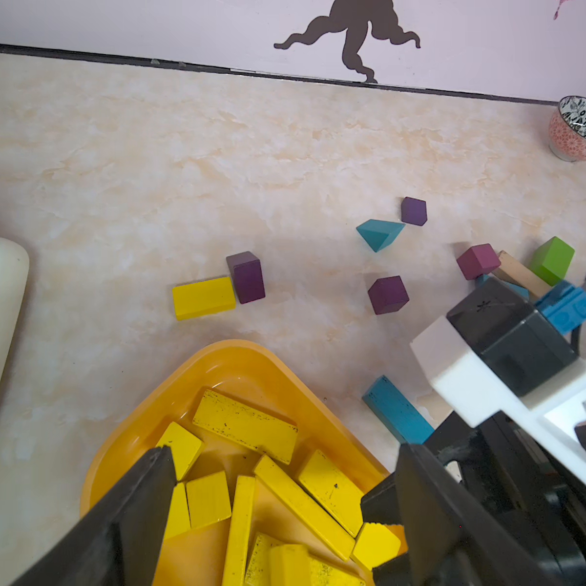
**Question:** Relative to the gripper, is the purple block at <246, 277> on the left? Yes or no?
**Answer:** Yes.

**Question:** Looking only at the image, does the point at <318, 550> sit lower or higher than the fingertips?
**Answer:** Lower.

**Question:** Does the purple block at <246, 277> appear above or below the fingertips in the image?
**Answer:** Above.

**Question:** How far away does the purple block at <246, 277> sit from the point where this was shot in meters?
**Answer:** About 0.345 metres.

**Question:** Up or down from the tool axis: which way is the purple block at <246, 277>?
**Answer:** Down.

